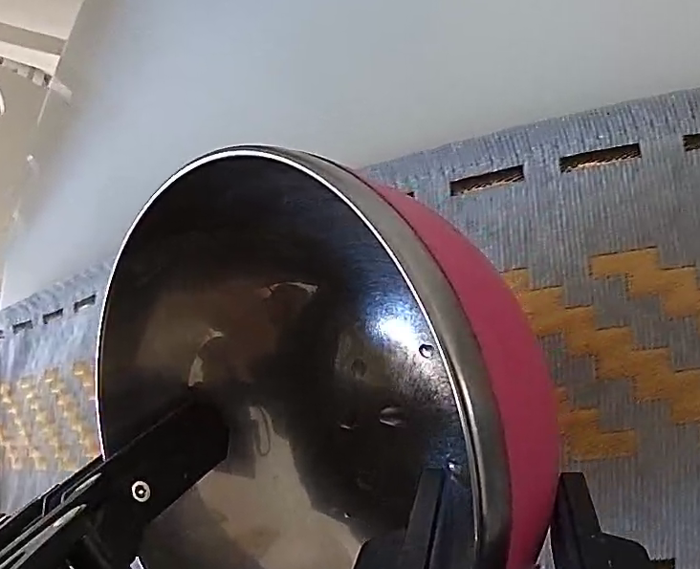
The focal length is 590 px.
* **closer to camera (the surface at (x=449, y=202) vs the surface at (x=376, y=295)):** The surface at (x=376, y=295).
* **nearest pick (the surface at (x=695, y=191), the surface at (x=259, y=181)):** The surface at (x=259, y=181).
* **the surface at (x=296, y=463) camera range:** 14.8 centimeters.
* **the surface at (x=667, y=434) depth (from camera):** 13.2 centimeters.
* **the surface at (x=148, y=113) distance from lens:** 31.8 centimeters.
